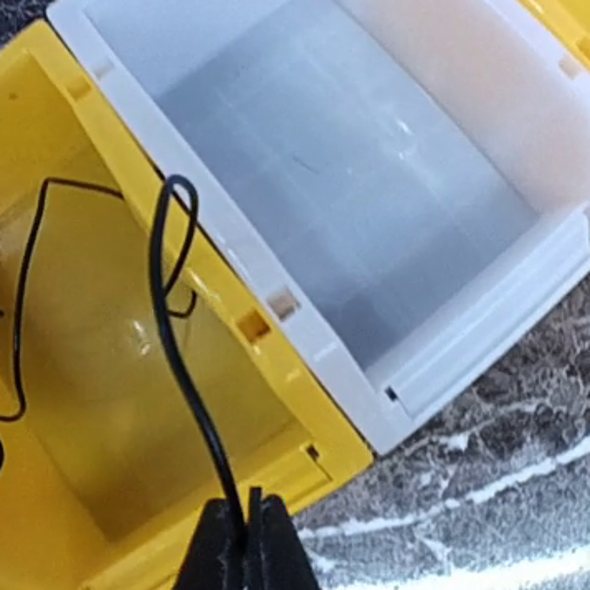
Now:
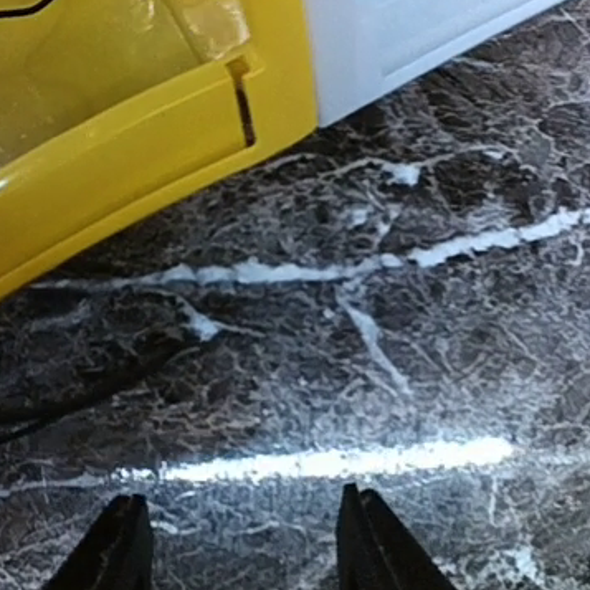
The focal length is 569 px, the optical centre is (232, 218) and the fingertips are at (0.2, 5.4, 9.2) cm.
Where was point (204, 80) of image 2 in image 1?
[294, 461]
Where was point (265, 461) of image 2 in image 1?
out of view
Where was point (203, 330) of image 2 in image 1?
[324, 567]
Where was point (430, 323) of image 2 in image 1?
[487, 538]
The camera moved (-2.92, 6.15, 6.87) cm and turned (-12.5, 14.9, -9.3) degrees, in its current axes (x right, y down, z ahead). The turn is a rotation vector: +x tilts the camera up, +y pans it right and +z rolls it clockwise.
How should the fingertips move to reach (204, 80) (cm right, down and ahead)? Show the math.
Same point in image 1: (294, 461)
Lens distortion: too large to triangulate
Estimated depth ~ 10.4 cm
Right of the camera = (x - centre x) * depth / focal length = (204 - 232) * 10.4 / 569 = -0.5 cm
Down from the camera = (y - centre y) * depth / focal length = (80 - 218) * 10.4 / 569 = -2.5 cm
Offset = (right, down, depth) - fingertips = (-0.5, -2.5, 10.4) - (0.2, 5.4, 9.2) = (-0.7, -7.9, 1.2) cm
Would closing now pinch that exact spot? no
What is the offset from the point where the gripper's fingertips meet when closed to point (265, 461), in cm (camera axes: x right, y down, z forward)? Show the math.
Same point in image 1: out of view, so can't triangulate
Estimated depth ~ 15.1 cm
Right of the camera ~ 0.9 cm
Down from the camera ~ 6.9 cm
Offset = (right, down, depth) - fingertips = (0.9, 6.9, 15.1) - (0.2, 5.4, 9.2) = (0.7, 1.5, 5.9) cm
Would closing now pinch that exact spot? no
